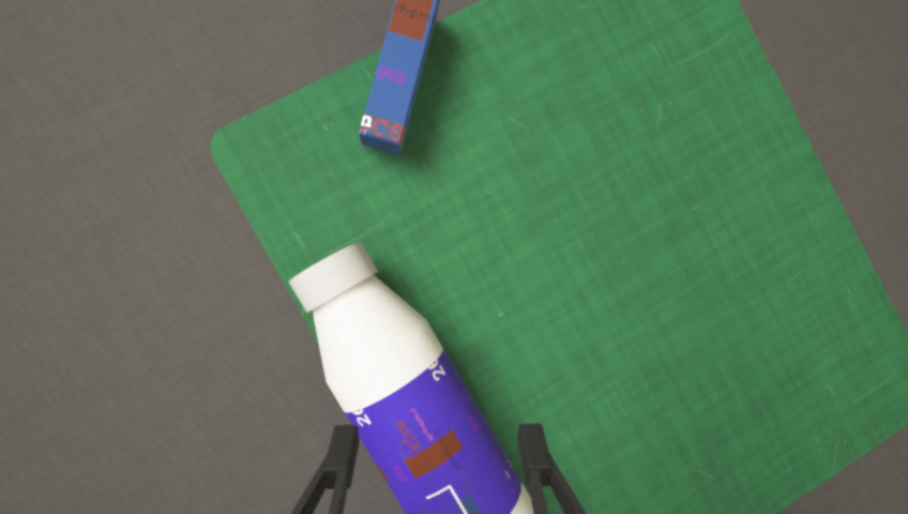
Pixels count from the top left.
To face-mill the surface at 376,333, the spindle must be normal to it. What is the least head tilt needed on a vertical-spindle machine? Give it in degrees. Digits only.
23
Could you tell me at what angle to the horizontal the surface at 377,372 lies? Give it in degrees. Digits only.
4
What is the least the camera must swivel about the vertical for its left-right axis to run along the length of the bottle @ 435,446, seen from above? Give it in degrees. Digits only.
60
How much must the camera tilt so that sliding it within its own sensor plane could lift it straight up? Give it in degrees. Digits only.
83
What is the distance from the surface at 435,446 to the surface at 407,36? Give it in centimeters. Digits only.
15
